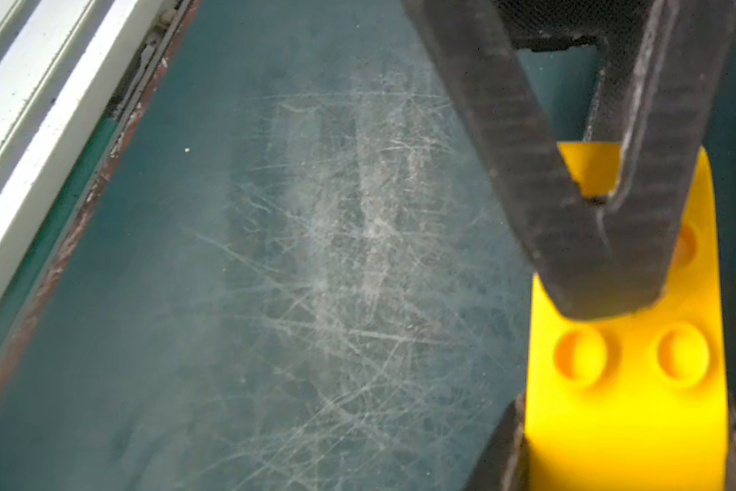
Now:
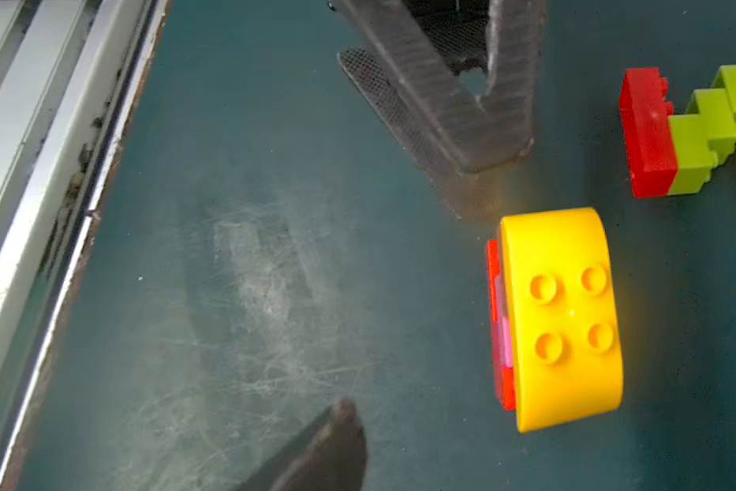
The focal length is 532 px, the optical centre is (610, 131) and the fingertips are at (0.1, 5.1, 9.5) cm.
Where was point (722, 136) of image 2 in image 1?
out of view
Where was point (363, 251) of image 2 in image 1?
[434, 183]
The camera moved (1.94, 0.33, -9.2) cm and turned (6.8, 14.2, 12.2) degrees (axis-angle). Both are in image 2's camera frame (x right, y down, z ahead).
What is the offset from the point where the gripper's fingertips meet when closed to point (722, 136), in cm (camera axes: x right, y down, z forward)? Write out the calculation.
Match in image 1: out of view, so can't triangulate
Depth by eye ≈ 29.9 cm
Right of the camera = (x − centre x) × depth ÷ focal length = (722 − 610) × 29.9 ÷ 532 = 6.3 cm
Down from the camera = (y − centre y) × depth ÷ focal length = (136 − 131) × 29.9 ÷ 532 = 0.3 cm
Offset = (right, down, depth) − fingertips = (6.3, 0.3, 29.9) − (0.1, 5.1, 9.5) = (6.2, -4.8, 20.4) cm
Is that point where the fingertips would close? no
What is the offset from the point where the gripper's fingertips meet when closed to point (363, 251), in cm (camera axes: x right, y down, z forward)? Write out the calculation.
Match in image 1: (434, 183)
Lens distortion: small
With the camera's turn undone = (434, 183) rotated by (-6.8, -14.2, -12.2) degrees = (291, 316)
Shift in x = 291 − 363 = -72 px
Pixels from centre = 291 − 610 = -319 px
Depth = (focal length × move right − pixels from centre × move ahead) ÷ shift = (532 × 1.94 − (-319) × (-9.2)) ÷ (-72) = (1032.08 − 2934.8) ÷ (-72) = -1902.72 ÷ (-72) = 26.4 cm
Right of the camera ≈ -12.3 cm
Down from the camera ≈ 5.6 cm
Offset = (right, down, depth) − fingertips = (-12.3, 5.6, 26.4) − (0.1, 5.1, 9.5) = (-12.4, 0.5, 16.9) cm
Is that point where the fingertips would close? no
